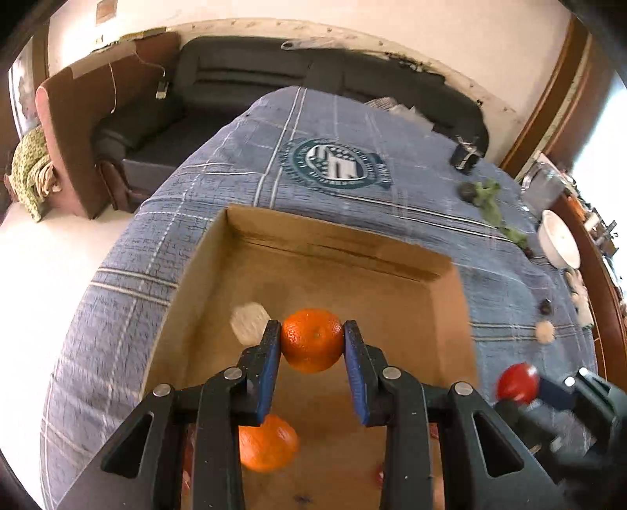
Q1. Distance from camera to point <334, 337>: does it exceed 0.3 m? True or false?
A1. False

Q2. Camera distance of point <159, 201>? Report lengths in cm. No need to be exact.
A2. 20 cm

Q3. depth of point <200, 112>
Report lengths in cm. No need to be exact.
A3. 102 cm

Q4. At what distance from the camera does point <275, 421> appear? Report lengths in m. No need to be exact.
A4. 0.11 m

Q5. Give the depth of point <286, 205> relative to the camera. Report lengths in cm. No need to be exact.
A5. 23 cm

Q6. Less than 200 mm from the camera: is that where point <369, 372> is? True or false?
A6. True

